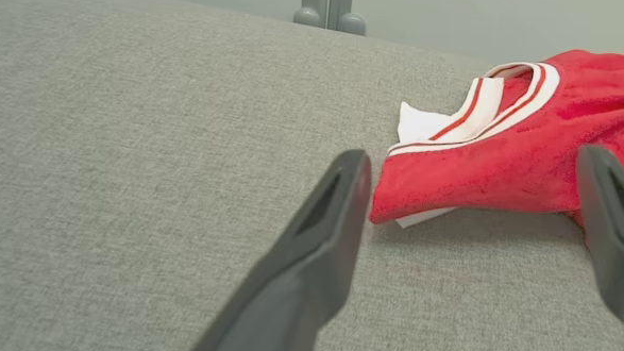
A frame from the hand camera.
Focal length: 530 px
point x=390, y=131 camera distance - 0.317 meters
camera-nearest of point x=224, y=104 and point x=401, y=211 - point x=401, y=211
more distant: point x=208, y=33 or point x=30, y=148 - point x=208, y=33
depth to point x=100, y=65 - 0.352 meters
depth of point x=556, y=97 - 0.256 meters
